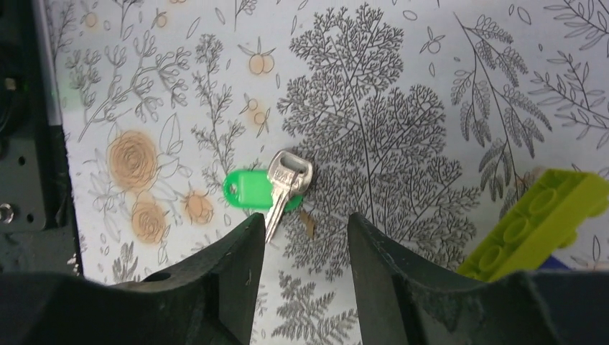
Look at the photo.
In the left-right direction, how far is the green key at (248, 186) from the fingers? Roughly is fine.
left by 3 cm
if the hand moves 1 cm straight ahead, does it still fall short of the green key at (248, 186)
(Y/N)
Y
